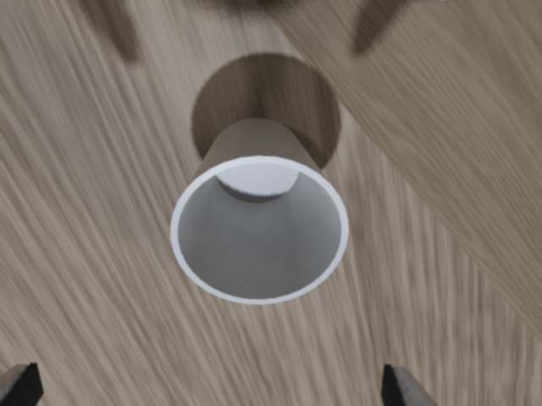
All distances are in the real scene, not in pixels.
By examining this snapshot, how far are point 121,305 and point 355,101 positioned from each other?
204mm

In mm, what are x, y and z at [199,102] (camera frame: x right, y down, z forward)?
(-38, -54, 260)

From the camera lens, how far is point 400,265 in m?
0.32

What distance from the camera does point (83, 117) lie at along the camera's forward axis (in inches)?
10.29

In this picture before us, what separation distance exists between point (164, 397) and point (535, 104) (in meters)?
0.33

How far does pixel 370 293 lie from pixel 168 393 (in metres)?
0.17

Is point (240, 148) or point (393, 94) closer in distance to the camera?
point (240, 148)

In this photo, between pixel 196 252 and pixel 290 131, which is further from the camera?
pixel 290 131

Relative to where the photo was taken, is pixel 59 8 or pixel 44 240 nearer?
pixel 59 8

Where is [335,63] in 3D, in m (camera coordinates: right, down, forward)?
(0.034, -0.073, 0.253)

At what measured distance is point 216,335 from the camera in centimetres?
34.7

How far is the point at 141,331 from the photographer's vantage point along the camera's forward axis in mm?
342

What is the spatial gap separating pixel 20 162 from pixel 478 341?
13.16 inches

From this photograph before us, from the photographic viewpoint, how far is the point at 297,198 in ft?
0.90

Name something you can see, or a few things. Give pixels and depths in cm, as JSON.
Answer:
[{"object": "cup", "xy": [258, 217], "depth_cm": 27.8}]

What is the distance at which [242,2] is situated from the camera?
0.774 feet

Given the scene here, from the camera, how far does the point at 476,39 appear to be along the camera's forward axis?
9.84 inches

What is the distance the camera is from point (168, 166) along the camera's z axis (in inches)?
10.95
